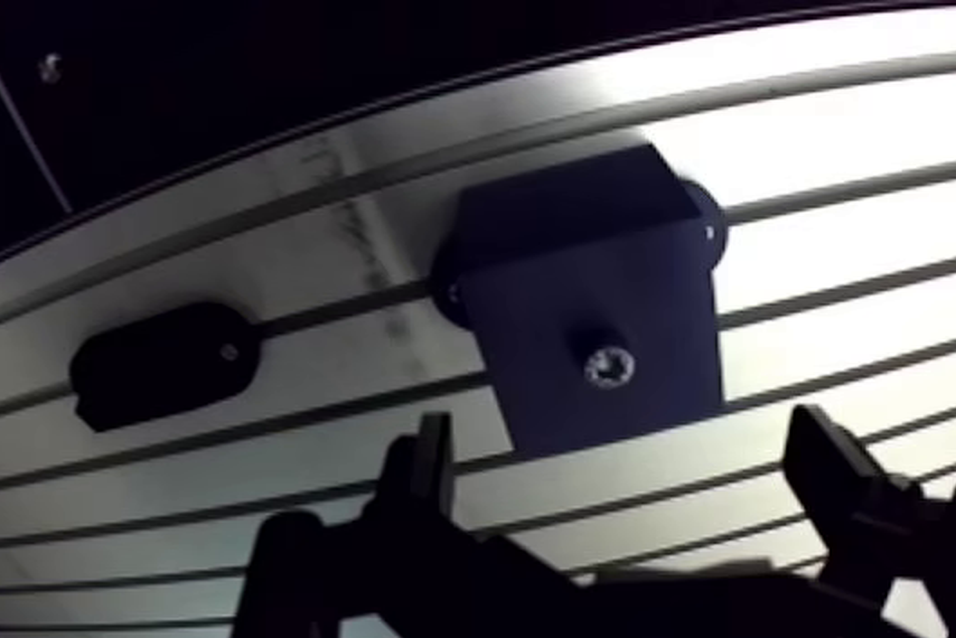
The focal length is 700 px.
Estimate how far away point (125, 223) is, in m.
0.255
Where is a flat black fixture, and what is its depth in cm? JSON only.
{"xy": [163, 362], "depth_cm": 28.0}
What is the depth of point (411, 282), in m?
0.283
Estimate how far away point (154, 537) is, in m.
0.367
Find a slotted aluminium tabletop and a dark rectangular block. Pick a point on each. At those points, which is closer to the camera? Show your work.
Slotted aluminium tabletop: pixel (895, 161), depth ≈ 24.9 cm
Dark rectangular block: pixel (552, 253), depth ≈ 19.6 cm
Compare the depths: 19.6 < 24.9
Closer to the camera: dark rectangular block
